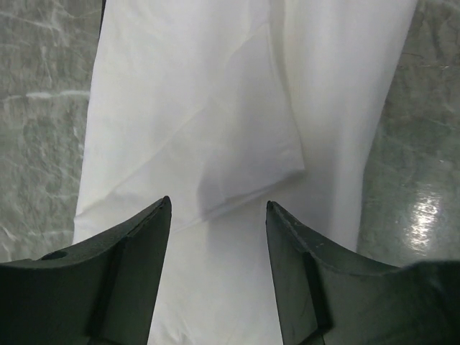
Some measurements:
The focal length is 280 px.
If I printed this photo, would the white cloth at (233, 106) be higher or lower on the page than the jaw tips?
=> Higher
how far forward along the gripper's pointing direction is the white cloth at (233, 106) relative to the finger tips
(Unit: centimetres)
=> 7.4 centimeters
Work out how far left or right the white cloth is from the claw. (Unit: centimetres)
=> Right by 0.8 centimeters
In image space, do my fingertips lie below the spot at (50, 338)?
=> No
